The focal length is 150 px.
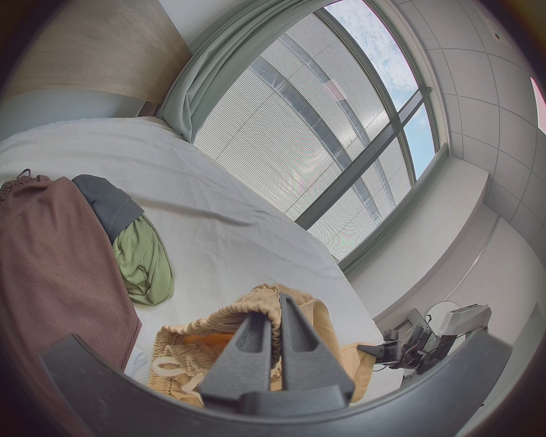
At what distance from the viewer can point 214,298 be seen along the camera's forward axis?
0.254m

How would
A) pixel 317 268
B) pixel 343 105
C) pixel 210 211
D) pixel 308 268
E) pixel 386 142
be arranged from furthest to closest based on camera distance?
pixel 386 142 → pixel 343 105 → pixel 317 268 → pixel 308 268 → pixel 210 211

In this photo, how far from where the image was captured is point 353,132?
48.20 inches

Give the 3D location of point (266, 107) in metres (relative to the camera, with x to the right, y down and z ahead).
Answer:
(-0.043, -0.833, 0.938)

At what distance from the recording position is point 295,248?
0.814 meters

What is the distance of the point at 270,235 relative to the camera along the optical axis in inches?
27.63

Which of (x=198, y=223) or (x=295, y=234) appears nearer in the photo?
(x=198, y=223)

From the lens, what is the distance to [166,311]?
16.9cm

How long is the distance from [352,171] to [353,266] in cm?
129.3

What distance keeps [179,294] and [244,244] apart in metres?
0.280

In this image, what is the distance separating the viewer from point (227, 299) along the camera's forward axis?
0.273 m

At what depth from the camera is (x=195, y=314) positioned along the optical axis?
20.1 centimetres

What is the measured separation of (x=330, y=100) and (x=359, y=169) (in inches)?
27.85

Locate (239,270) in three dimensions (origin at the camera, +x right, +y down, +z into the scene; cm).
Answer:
(-8.6, 13.5, 37.0)

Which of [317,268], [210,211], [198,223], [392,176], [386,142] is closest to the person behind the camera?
[198,223]

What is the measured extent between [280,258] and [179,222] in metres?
0.408

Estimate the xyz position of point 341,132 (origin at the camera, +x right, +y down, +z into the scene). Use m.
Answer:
(0.646, -0.819, 1.193)

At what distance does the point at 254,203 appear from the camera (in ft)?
2.970

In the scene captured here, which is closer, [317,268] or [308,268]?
[308,268]

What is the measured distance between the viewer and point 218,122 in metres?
0.908

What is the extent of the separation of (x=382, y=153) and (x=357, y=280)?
5.409 ft

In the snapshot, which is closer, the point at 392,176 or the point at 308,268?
the point at 308,268

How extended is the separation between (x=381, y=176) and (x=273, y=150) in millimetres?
1308
